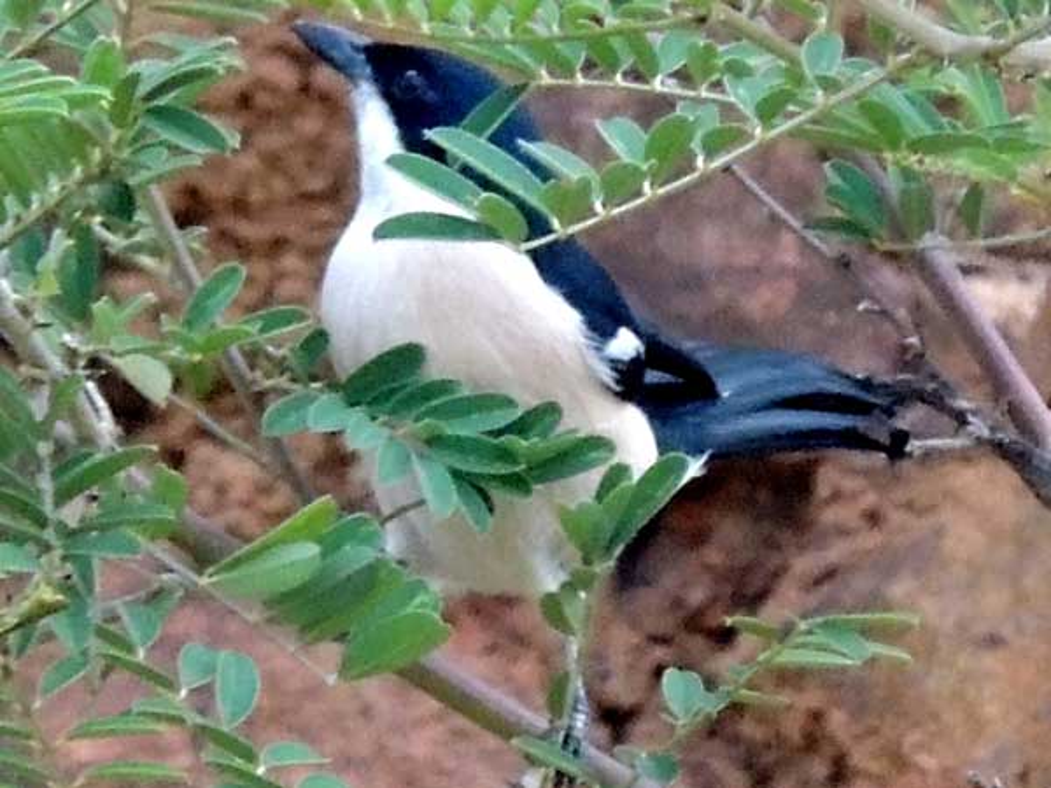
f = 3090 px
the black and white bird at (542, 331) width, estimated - 95 mm.
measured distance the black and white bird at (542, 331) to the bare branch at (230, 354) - 129 mm.
